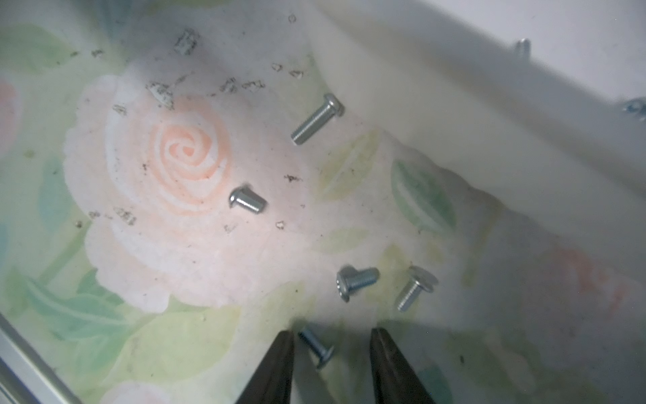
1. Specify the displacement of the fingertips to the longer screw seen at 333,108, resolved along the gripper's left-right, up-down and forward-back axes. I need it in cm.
Move 0.3cm right, 8.0cm up and 4.5cm forward.
